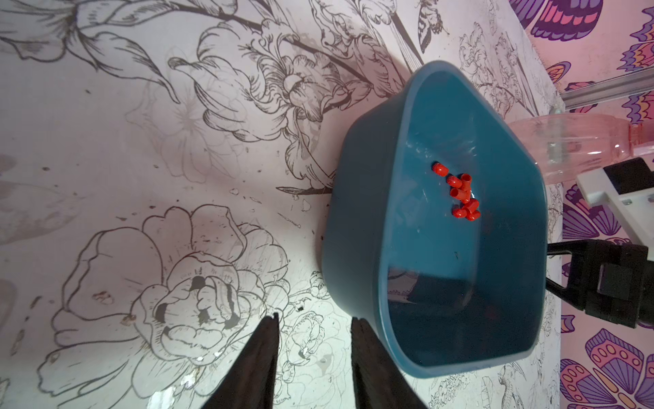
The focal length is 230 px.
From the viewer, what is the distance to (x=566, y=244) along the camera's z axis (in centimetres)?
23.4

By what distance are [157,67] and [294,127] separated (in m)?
0.077

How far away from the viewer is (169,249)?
0.114 m

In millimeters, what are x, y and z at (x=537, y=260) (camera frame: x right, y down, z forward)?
(214, 54, 220)

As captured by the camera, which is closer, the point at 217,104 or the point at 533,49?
the point at 217,104

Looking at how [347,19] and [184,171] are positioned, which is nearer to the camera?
[184,171]

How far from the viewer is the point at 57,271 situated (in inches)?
3.68

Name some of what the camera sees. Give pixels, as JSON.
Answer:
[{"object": "clear plastic bottle", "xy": [566, 148]}]

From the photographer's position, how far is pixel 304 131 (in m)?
0.158

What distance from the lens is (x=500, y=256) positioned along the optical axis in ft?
0.806

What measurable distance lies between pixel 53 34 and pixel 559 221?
80.1 centimetres

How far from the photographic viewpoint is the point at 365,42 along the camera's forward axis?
19.3 centimetres

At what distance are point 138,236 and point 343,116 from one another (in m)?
0.147

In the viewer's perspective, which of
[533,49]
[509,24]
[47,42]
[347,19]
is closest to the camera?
[47,42]

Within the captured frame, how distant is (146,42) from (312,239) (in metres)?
0.135

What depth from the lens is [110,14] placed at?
105 mm

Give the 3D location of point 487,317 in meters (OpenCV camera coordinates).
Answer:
(0.173, 0.109, 0.230)

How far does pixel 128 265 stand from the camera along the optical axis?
106mm
